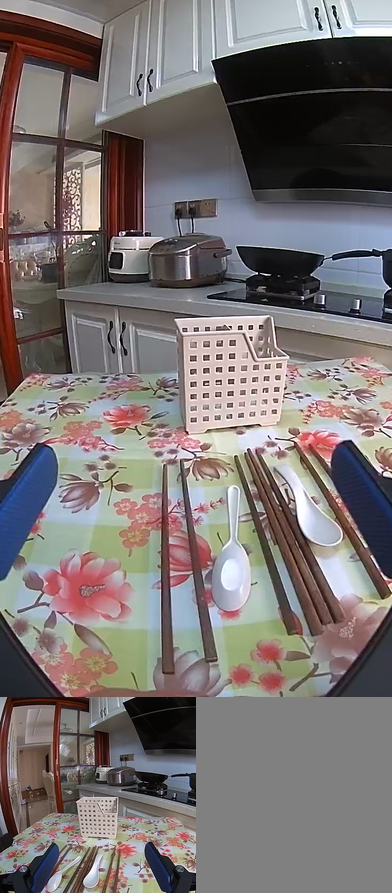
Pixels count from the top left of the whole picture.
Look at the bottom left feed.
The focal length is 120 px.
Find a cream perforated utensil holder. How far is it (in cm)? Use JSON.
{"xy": [98, 817], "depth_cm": 43.7}
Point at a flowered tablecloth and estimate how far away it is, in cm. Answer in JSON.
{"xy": [169, 840], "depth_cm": 42.2}
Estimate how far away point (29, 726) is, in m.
2.50
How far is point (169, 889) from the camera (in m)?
0.06
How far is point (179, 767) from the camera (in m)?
0.96
